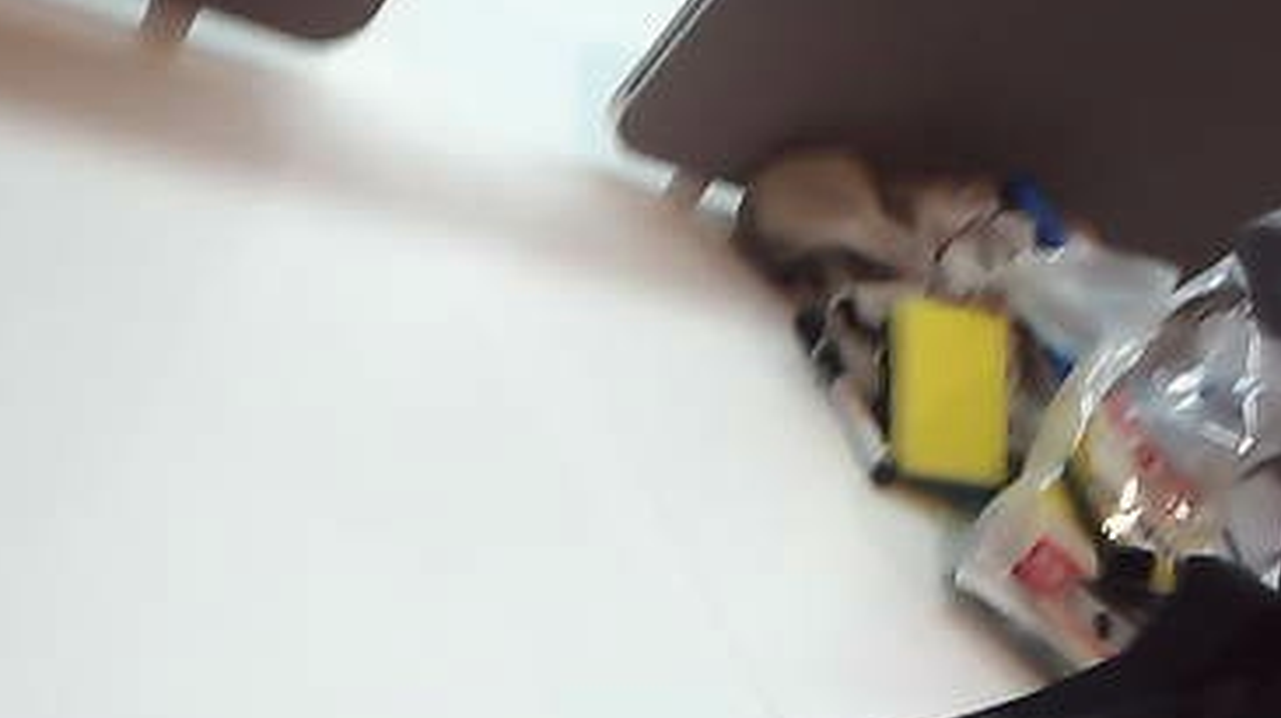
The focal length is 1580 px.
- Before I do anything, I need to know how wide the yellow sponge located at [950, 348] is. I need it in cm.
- ~7.4 centimetres
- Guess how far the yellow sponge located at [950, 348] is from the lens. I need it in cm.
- ~95.5 centimetres
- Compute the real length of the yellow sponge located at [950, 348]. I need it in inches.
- ~4.3 inches
